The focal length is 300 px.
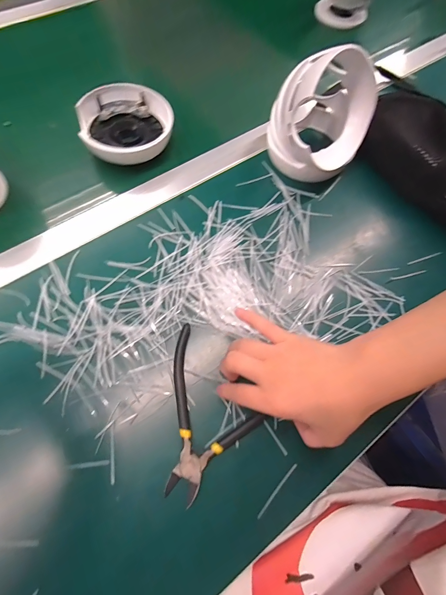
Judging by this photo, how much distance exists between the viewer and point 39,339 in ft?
0.971

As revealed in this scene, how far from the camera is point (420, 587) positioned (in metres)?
0.181

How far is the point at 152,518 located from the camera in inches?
10.80

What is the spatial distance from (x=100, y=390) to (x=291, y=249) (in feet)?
0.841

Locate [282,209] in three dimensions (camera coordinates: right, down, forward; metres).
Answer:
(0.076, -0.112, 0.379)

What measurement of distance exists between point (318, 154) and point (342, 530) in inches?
17.20

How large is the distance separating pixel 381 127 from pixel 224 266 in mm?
271

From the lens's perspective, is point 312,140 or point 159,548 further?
point 312,140

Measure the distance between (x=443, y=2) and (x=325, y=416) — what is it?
1.001 m

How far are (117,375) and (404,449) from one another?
47.9cm

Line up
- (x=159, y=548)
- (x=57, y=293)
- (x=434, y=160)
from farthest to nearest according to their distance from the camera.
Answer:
(x=434, y=160) → (x=57, y=293) → (x=159, y=548)

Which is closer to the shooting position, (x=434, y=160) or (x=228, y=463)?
(x=228, y=463)

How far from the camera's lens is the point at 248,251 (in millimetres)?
350

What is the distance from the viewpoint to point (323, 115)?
42.2cm

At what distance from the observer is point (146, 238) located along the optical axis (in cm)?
34.9

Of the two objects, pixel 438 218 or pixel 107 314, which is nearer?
pixel 107 314

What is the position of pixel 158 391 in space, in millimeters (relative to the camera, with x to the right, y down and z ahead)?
(-62, 92, 289)

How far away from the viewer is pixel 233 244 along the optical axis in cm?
35.2

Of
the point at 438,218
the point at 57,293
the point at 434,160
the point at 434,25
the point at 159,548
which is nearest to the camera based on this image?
the point at 159,548

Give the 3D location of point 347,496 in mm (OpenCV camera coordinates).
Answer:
(142, 226, 337)

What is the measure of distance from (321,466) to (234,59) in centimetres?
71.8

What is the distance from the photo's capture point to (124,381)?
0.287 metres

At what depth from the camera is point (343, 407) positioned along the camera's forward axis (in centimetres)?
22.5
